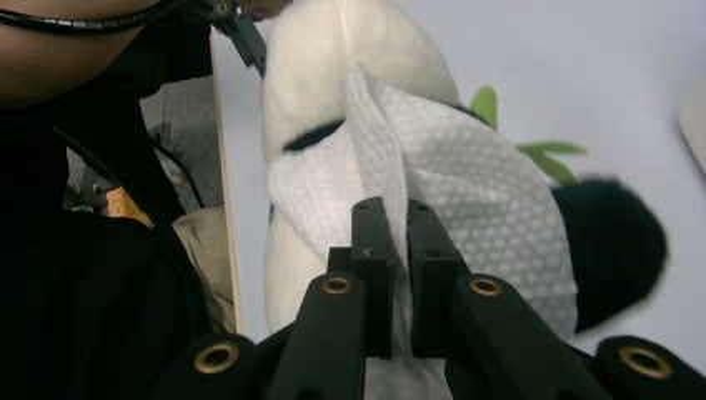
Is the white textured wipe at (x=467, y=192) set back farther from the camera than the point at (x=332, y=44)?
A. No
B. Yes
A.
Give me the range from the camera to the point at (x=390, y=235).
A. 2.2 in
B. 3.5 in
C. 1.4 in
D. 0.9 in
B.
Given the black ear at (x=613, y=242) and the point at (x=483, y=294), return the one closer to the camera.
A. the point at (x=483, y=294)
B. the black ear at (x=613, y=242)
A.
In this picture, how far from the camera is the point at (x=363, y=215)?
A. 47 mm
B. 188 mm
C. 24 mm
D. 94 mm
D.
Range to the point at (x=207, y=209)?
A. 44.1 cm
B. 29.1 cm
A.
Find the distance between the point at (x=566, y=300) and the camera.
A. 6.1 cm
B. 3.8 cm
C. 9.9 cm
C.
